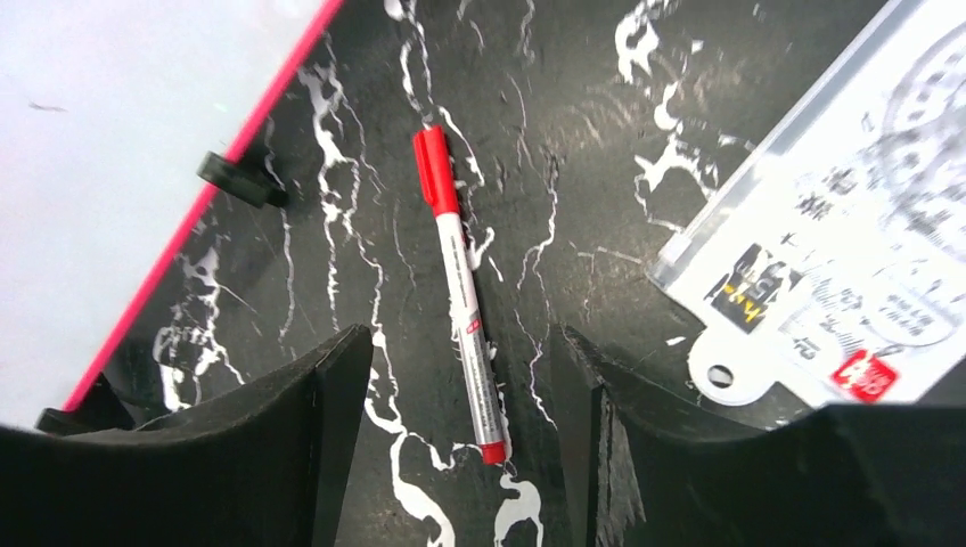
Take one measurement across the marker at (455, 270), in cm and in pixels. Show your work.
Physical span ~ 13.9 cm
Opposite edges: (426, 130), (496, 462)
Span in pixels = sqrt((496 - 426)**2 + (462 - 130)**2) = 339 px
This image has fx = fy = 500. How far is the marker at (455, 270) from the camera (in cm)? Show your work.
Depth = focal length * physical span / span in pixels = 500 * 13.9 / 339 = 20.5 cm
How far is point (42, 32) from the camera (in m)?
0.195
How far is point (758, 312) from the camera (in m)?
0.160
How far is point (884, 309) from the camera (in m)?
0.146
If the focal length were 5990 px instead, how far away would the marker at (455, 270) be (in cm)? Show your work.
Depth = focal length * physical span / span in pixels = 5990 * 13.9 / 339 = 245.6 cm
